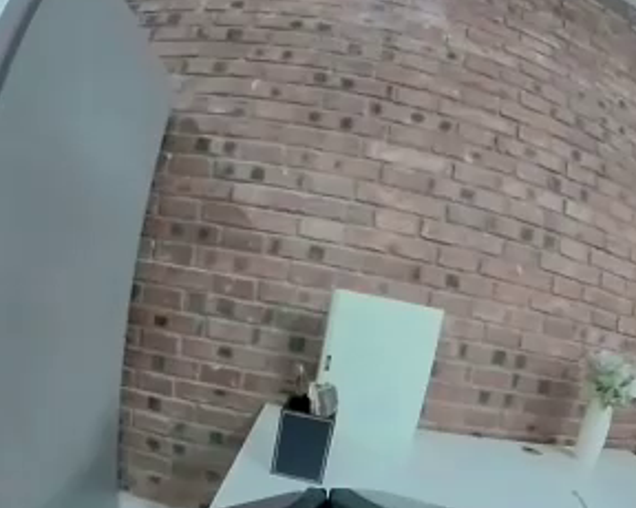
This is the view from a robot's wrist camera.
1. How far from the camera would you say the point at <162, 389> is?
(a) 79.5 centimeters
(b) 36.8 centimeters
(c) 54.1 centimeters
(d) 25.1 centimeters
(a) 79.5 centimeters
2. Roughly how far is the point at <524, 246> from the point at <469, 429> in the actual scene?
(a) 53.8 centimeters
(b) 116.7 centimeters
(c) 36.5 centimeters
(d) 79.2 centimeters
(a) 53.8 centimeters
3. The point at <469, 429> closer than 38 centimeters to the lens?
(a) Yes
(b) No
(b) No
